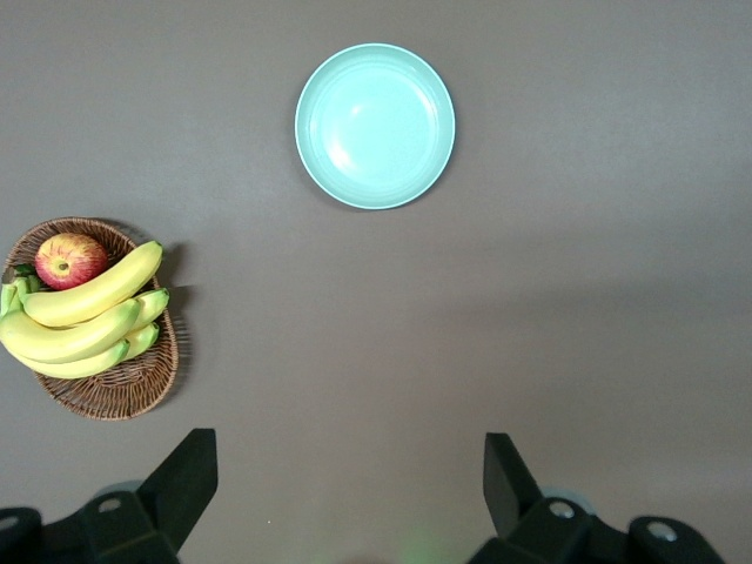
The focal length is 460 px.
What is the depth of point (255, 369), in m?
0.642
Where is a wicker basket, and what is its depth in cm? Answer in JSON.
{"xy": [123, 393], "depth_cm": 63.3}
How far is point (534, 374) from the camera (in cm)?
64.7
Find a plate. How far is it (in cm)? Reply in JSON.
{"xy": [374, 114], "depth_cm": 57.9}
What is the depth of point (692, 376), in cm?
65.1
